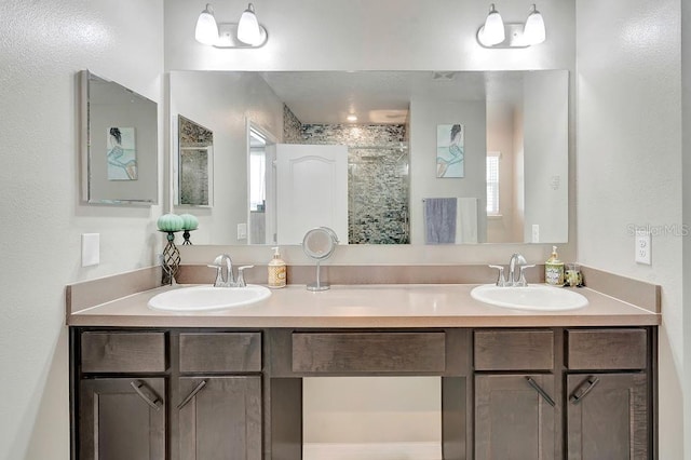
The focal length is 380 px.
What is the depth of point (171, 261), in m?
1.906
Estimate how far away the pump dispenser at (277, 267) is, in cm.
185.3
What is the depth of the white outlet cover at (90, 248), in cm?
142.5
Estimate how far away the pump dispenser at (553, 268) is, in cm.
183.1
